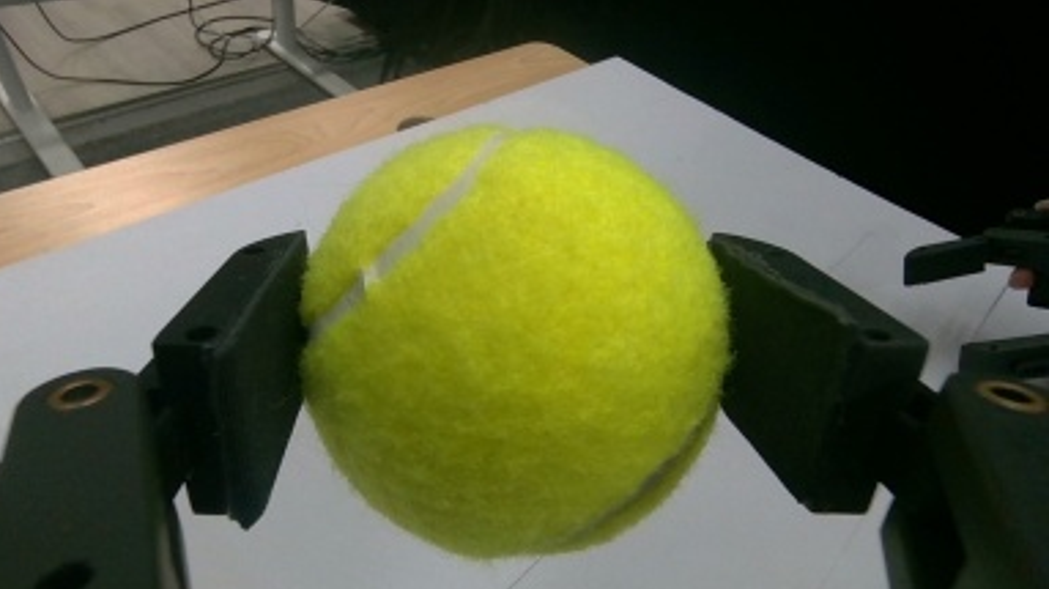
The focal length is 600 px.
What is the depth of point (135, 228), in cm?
35.8
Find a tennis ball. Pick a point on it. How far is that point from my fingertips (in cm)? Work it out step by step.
Where the fingertips would meet: pixel (494, 300), depth ≈ 10.8 cm
Tennis ball: pixel (510, 338), depth ≈ 7.8 cm
Forward = object depth − fingertip depth = 7.8 − 10.8 = -3.0 cm
Right of the fingertips ≈ 0.1 cm
Down from the fingertips ≈ 0.6 cm
Straight-line distance = √(forward² + right² + down²) = √((-3.0)² + 0.1² + 0.6²) = 3.1 cm
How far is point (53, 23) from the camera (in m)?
1.94
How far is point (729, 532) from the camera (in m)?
0.28
